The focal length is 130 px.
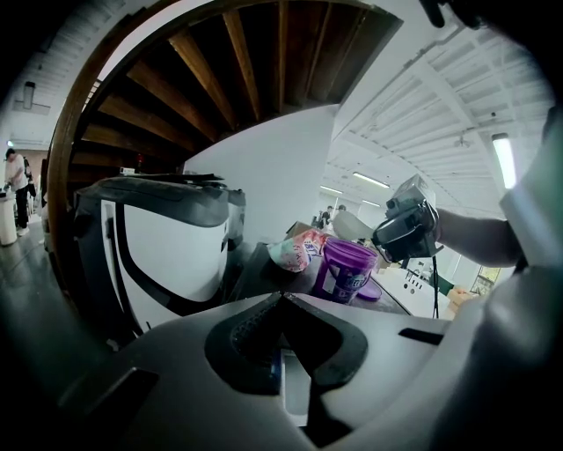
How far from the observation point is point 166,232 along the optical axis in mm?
303

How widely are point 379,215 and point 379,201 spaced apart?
0.633 meters

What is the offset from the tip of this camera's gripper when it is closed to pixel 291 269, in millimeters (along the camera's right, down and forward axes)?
(35, 106, 372)

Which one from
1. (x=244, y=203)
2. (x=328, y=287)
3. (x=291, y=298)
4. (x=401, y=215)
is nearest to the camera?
(x=291, y=298)

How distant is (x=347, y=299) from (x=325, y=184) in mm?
4481

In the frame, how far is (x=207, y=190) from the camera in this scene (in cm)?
44.7

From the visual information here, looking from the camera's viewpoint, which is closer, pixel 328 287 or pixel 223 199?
pixel 328 287

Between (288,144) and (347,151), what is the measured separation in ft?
6.600

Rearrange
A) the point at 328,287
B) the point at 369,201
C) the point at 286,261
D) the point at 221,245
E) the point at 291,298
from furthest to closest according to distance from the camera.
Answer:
the point at 369,201, the point at 221,245, the point at 286,261, the point at 328,287, the point at 291,298

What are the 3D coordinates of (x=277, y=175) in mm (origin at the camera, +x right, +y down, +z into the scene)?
(-31, -602, 1490)

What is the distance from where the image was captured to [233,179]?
1463 mm

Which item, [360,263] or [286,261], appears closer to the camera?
[360,263]

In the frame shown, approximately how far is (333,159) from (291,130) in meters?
2.415

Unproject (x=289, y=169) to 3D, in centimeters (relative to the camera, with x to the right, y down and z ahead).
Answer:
(11.3, -67.7, 148.2)

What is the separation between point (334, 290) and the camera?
1.104 feet

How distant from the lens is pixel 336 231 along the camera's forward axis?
0.198m

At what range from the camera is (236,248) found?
1251 millimetres

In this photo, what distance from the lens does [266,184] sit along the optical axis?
150.7cm

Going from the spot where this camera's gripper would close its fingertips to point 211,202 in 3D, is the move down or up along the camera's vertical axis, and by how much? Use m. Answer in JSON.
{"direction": "up", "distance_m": 0.139}

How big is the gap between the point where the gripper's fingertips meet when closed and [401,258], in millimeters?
244

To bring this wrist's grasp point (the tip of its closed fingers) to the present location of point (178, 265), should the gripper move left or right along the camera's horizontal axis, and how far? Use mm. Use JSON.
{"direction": "left", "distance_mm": 319}

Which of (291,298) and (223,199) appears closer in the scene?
(291,298)

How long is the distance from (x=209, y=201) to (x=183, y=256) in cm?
19.7

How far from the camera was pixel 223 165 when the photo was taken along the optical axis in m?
1.414

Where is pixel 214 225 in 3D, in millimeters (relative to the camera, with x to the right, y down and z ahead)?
(-227, -8, 429)

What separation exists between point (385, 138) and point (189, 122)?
9.143ft

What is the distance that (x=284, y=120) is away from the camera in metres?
1.309
